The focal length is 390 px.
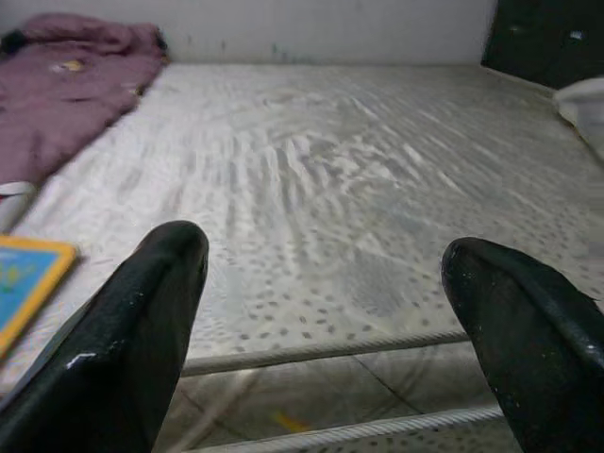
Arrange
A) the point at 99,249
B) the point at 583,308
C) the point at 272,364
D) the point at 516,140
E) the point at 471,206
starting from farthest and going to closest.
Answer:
the point at 516,140
the point at 471,206
the point at 99,249
the point at 272,364
the point at 583,308

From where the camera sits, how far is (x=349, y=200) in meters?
0.535

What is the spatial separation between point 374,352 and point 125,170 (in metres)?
0.476

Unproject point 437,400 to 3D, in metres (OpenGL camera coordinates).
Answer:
(0.115, -0.151, -0.329)

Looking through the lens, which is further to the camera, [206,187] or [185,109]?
[185,109]

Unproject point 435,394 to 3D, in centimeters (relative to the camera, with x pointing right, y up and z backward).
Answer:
(11.2, -14.4, -32.7)

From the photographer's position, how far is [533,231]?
48.2 centimetres

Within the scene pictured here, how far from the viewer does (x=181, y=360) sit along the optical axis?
8.6cm

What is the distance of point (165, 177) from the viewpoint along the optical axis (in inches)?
22.81

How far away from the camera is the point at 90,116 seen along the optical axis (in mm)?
754

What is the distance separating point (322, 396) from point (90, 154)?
566 mm

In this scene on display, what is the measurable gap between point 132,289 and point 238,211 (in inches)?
17.31

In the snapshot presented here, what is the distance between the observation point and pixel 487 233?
18.63 inches

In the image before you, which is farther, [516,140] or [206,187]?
[516,140]

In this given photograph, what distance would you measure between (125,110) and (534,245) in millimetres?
825

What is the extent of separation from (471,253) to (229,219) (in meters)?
0.417

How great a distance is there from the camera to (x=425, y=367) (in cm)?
32.3

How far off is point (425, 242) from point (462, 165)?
0.899 feet

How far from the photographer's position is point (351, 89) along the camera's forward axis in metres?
1.128

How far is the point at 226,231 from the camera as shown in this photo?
1.510ft

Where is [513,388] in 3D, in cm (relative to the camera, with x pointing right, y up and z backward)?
(4.1, -3.2, -7.4)

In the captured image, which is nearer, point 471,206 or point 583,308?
point 583,308

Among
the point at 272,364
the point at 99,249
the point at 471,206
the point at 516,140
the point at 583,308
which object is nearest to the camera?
the point at 583,308
